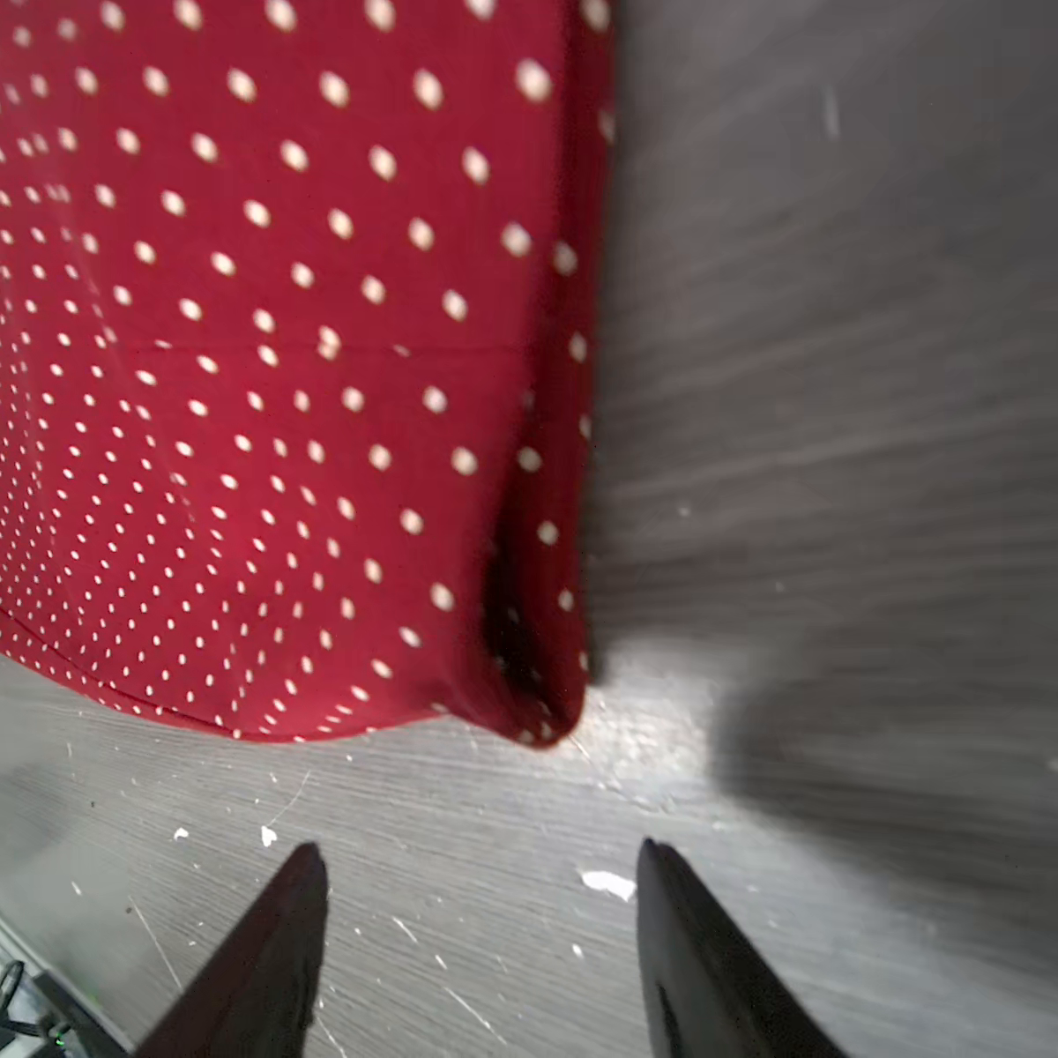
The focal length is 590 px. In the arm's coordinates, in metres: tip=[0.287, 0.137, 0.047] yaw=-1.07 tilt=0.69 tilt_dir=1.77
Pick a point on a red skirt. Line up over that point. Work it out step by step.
Red skirt: at (242, 368)
Spot straight below the gripper: (582, 761)
Error right in the image: about -0.065 m
Error up in the image: about 0.071 m
Image right, in the arm's axes = (cos(yaw), sin(yaw)) = (cos(-1.07), sin(-1.07)) = (0.480, -0.877)
Image up, in the arm's axes = (-sin(yaw), cos(yaw)) = (0.877, 0.480)
Move = error right * image right + error up * image up = -0.065 * (0.480, -0.877) + 0.071 * (0.877, 0.480) = (0.031, 0.091) m
New position = tip + move = (0.287, 0.137) + (0.031, 0.091) = (0.318, 0.228) m
Distance to move = sqrt(0.031^2 + 0.091^2) = 0.096 m
Already lined up (within 0.02 m)? 0.096 >= 0.02, so no
